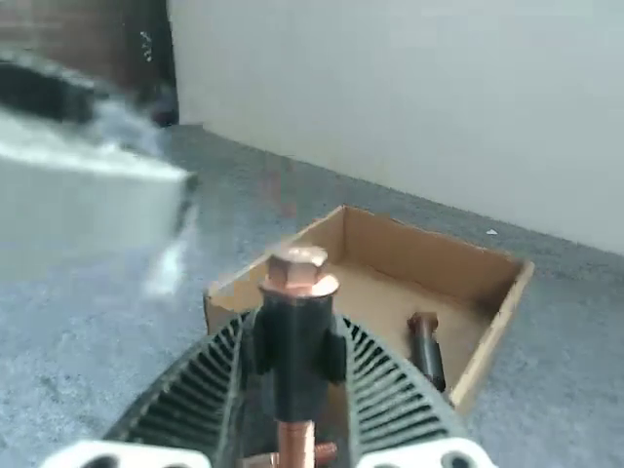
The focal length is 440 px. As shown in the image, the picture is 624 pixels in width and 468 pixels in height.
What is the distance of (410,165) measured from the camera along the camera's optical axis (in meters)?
0.50

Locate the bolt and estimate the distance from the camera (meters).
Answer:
[299,270], 0.108 meters

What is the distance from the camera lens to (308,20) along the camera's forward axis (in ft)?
1.71

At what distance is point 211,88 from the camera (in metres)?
0.68

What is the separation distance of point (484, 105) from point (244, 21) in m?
0.34

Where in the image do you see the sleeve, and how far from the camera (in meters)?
[293,356], 0.113 meters

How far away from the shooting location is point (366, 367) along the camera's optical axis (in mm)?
99

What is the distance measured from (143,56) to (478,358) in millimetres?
662

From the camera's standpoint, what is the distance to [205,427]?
0.268 feet

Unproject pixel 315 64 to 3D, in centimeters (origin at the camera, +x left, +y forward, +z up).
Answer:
(0.9, 53.7, 20.7)

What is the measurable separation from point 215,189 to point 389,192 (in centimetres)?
19.8

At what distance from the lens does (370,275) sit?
35.7 centimetres

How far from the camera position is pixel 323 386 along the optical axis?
12.1 centimetres

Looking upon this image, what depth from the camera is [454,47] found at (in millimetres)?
427

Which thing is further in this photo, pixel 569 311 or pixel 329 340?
pixel 569 311

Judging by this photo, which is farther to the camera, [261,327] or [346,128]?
[346,128]

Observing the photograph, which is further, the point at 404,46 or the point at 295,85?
the point at 295,85

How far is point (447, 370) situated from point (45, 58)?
0.63 m

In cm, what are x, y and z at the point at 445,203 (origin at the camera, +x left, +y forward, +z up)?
(-13.7, 49.3, 3.5)
